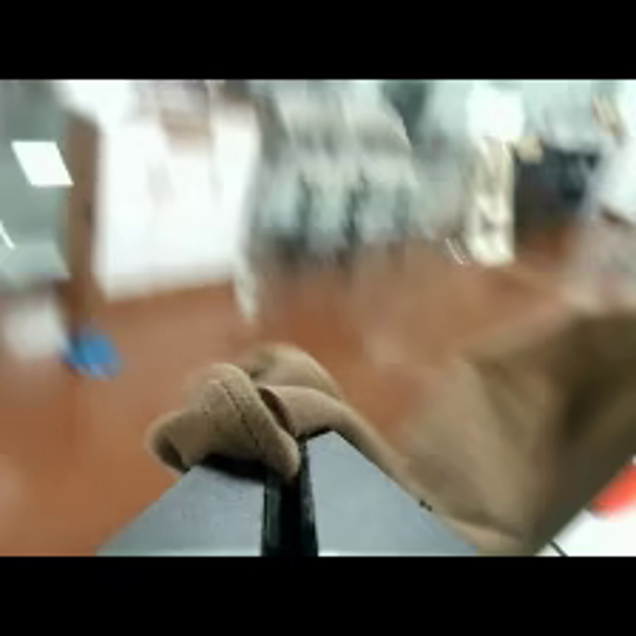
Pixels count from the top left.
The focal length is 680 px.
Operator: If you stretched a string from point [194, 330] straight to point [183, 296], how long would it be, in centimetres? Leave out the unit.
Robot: 18
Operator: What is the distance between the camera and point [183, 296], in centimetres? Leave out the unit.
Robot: 173
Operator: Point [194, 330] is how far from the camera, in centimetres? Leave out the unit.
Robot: 157
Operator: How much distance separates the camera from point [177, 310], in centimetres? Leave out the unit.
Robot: 165
